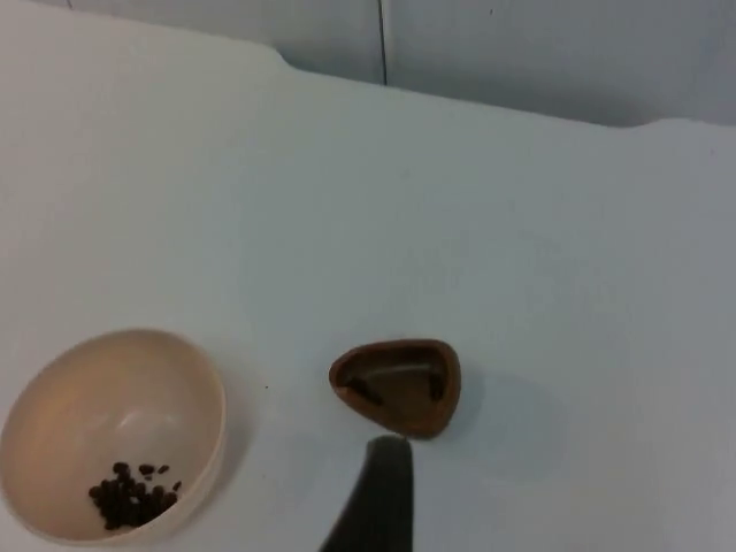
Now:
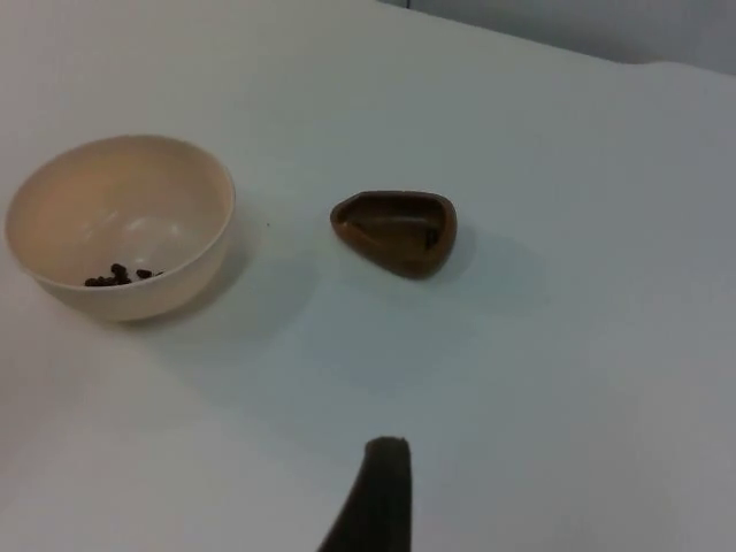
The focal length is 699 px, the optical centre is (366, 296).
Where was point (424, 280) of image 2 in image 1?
[433, 437]
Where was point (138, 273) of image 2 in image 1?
[142, 470]
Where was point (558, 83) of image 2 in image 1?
[549, 162]
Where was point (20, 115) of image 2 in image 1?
out of view
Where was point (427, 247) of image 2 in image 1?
[432, 399]
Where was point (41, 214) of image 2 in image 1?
[32, 438]
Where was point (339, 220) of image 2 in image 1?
[338, 381]
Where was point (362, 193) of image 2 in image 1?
[359, 348]
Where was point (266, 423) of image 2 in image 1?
out of view
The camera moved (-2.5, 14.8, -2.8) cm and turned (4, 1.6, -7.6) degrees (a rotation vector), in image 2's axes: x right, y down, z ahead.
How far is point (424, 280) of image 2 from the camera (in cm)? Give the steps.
In image 1: (433, 437)
Lens distortion: small
With the camera's turn undone = (433, 437) rotated by (-4, -1.6, 7.6) degrees = (392, 495)
Parallax in y = 495 - 280 = 215 px
Pixels from centre = 495 - 296 = 199 px
Depth = (focal length · move down - pixels from centre · move ahead) / parallax = (699 · 14.8 - 199 · (-2.8)) / 215 = (10345.2 - (-557.2)) / 215 = 10902.4 / 215 = 50.7 cm
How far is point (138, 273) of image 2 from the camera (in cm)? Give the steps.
In image 1: (142, 470)
Lens distortion: small
With the camera's turn undone = (142, 470) rotated by (-4, -1.6, 7.6) degrees = (91, 491)
Parallax in y = 491 - 273 = 218 px
Pixels from centre = 491 - 296 = 195 px
Depth = (focal length · move down - pixels from centre · move ahead) / parallax = (699 · 14.8 - 195 · (-2.8)) / 218 = (10345.2 - (-546)) / 218 = 10891.2 / 218 = 50.0 cm
